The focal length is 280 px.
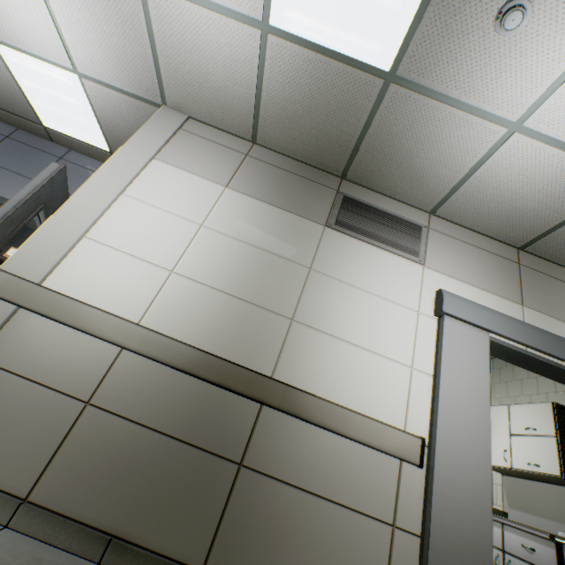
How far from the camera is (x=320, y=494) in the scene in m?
1.72

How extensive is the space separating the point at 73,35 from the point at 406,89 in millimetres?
3064

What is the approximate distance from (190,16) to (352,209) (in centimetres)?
205

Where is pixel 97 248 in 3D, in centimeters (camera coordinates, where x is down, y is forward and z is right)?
(-26, 217, -142)

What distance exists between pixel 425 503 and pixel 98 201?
3.21m

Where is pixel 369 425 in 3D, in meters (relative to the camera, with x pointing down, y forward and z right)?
(0.96, 1.90, 0.58)

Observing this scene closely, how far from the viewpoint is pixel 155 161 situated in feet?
8.70

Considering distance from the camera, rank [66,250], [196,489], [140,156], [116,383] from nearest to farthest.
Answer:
[196,489], [116,383], [66,250], [140,156]

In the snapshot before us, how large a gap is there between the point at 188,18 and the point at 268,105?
0.85m

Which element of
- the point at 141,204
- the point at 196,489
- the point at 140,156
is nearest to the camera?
the point at 196,489

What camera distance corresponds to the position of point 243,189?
2.69 m

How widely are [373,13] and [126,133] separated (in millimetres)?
2986

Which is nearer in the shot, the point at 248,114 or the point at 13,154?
the point at 248,114

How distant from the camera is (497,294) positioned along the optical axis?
2.67m

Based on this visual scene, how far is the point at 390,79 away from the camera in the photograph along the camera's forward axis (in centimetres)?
212

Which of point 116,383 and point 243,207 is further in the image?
point 243,207

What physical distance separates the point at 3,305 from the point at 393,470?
9.09 ft

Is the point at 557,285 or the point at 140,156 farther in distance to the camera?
the point at 557,285

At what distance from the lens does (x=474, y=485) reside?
182 cm

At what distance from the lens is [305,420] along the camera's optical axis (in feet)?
6.05

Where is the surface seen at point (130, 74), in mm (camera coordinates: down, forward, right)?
(-2053, 2789, -1503)

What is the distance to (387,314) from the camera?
2359 mm

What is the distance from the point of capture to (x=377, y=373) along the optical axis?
2121 mm
